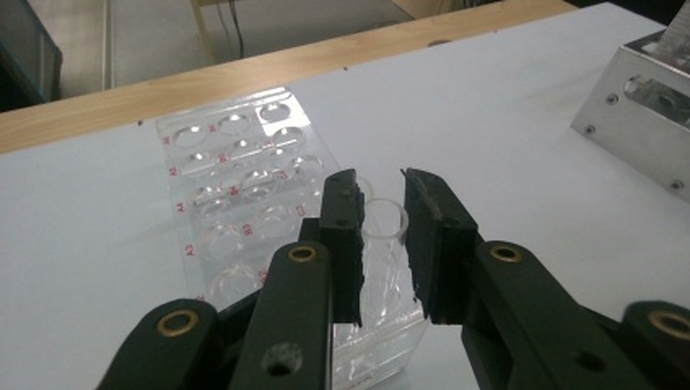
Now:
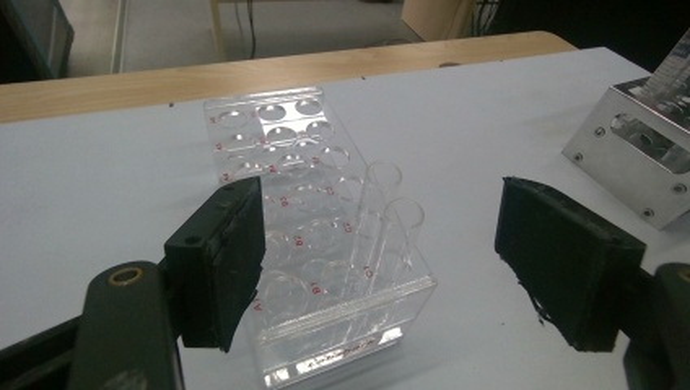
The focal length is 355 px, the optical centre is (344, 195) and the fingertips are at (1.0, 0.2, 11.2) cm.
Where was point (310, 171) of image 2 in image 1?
[278, 188]
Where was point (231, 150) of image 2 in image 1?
[188, 172]
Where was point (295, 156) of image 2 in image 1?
[262, 172]
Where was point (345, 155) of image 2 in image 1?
[319, 164]
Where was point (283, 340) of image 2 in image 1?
out of view
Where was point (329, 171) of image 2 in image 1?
[300, 186]
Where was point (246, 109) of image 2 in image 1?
[205, 123]
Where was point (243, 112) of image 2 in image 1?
[201, 127]
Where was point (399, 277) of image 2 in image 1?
[388, 307]
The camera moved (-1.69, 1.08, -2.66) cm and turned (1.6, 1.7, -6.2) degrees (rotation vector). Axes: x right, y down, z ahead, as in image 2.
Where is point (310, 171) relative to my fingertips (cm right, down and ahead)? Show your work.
Same point in image 1: (278, 188)
Lens distortion: small
Without the rotation = (278, 188) rotated by (-1.6, -1.7, 6.2) degrees = (268, 190)
Shift in x = 268 - 310 = -42 px
Pixels from centre = 268 - 344 = -76 px
Depth = (focal length * move right - pixels from centre * move ahead) / shift = (355 * (-1.69) - (-76) * (-2.66)) / (-42) = (-599.95 - 202.16) / (-42) = -802.11 / (-42) = 19.1 cm
Right of the camera = (x - centre x) * depth / focal length = (310 - 344) * 19.1 / 355 = -1.8 cm
Down from the camera = (y - centre y) * depth / focal length = (171 - 195) * 19.1 / 355 = -1.3 cm
Offset = (right, down, depth) - fingertips = (-1.8, -1.3, 19.1) - (1.0, 0.2, 11.2) = (-2.8, -1.5, 7.9) cm
Would the fingertips close on that exact spot? no
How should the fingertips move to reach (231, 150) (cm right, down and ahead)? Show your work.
Same point in image 1: (188, 172)
Lens distortion: small
Without the rotation = (188, 172) rotated by (-1.6, -1.7, 6.2) degrees = (179, 164)
Shift in x = 179 - 231 = -52 px
Pixels from centre = 179 - 344 = -165 px
Depth = (focal length * move right - pixels from centre * move ahead) / shift = (355 * (-1.69) - (-165) * (-2.66)) / (-52) = (-599.95 - 438.9) / (-52) = -1038.85 / (-52) = 20.0 cm
Right of the camera = (x - centre x) * depth / focal length = (231 - 344) * 20.0 / 355 = -6.4 cm
Down from the camera = (y - centre y) * depth / focal length = (150 - 195) * 20.0 / 355 = -2.5 cm
Offset = (right, down, depth) - fingertips = (-6.4, -2.5, 20.0) - (1.0, 0.2, 11.2) = (-7.4, -2.7, 8.8) cm
Would the fingertips close on that exact spot? no
